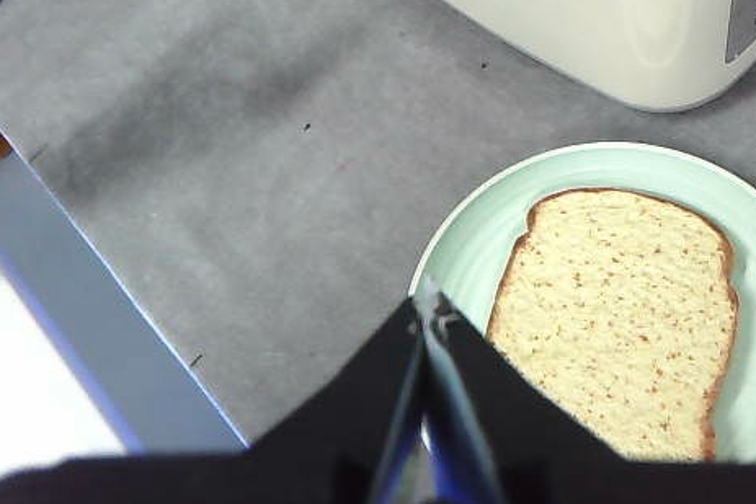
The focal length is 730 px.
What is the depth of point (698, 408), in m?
0.325
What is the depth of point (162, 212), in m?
0.484
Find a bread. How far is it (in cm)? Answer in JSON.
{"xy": [616, 300], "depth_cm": 35.6}
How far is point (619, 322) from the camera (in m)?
0.351
